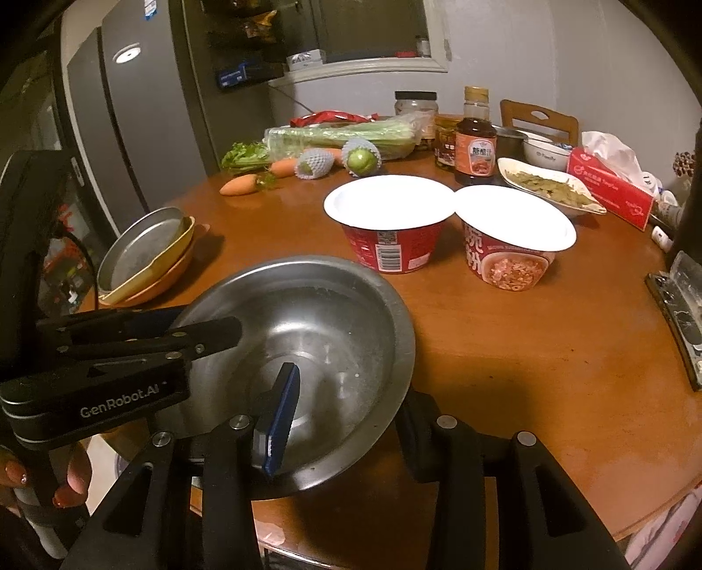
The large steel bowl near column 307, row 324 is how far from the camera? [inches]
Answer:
6.8 in
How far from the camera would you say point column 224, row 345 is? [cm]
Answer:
14.2 cm
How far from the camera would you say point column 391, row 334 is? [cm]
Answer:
12.3 cm
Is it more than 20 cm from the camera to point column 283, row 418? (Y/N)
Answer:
N
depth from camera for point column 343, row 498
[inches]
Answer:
4.2 in
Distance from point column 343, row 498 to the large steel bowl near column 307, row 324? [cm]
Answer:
10.8 cm
